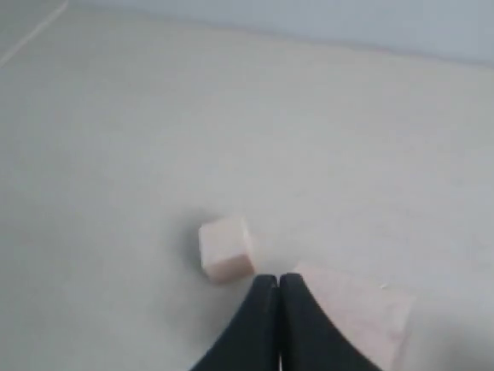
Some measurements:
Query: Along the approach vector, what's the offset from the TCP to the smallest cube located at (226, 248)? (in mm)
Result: 219 mm forward.
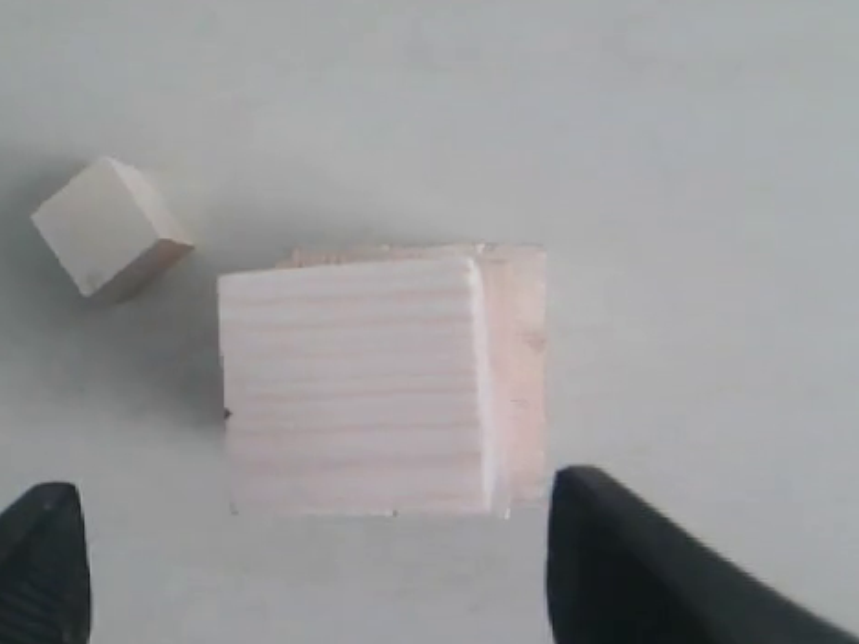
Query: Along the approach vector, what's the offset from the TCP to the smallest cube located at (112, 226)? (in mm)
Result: 236 mm forward.
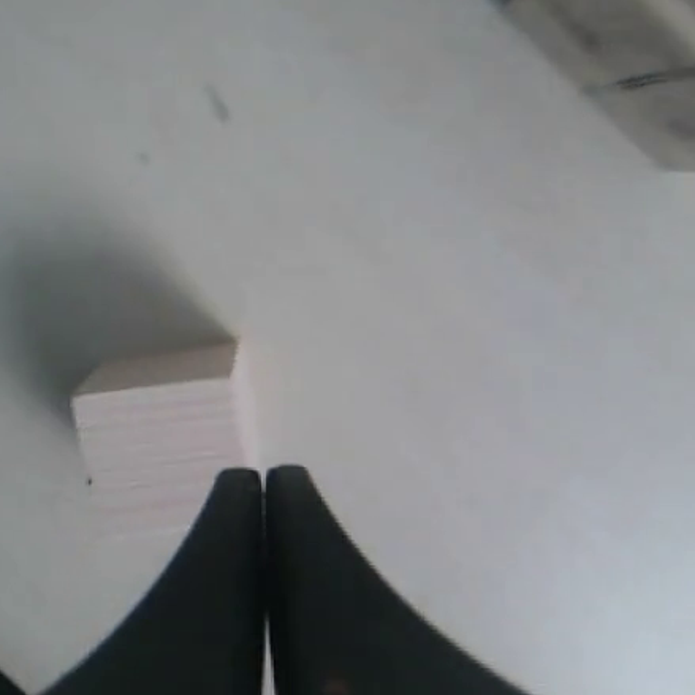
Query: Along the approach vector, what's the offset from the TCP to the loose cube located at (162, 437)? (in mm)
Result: 106 mm forward.
